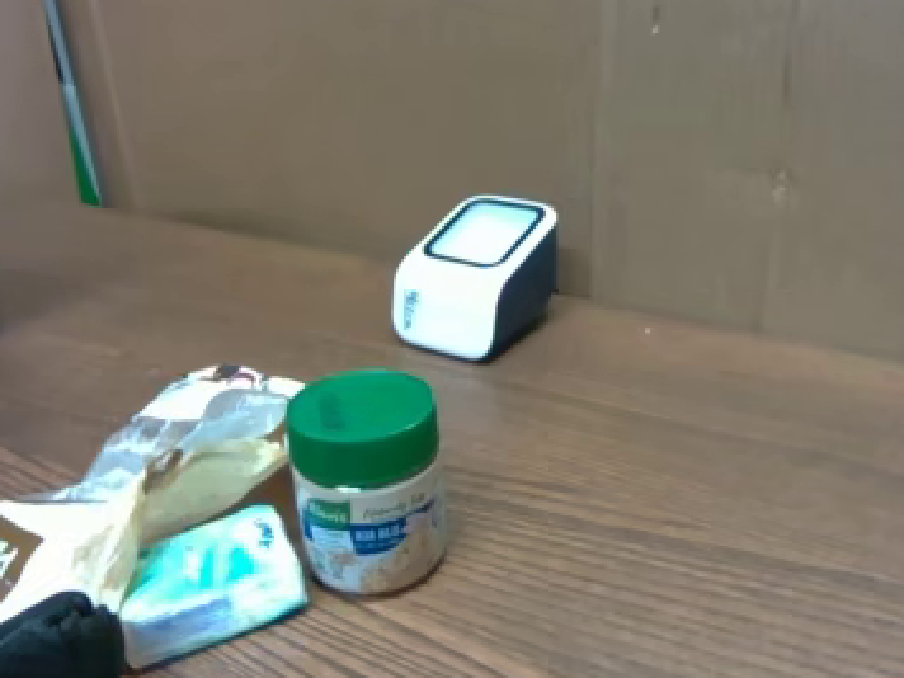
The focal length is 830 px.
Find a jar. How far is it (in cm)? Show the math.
Location: (364, 438)
Edges: (355, 371), (382, 593)
Size in the image = √((382 − 355)² + (593 − 371)²) = 224 px
Actual size ≈ 10.1 cm
Depth = focal length × actual size / size in the image = 830 × 10.1 / 224 = 37.4 cm
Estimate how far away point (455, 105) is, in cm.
71.7
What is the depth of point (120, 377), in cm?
57.6
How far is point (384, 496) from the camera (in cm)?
35.1
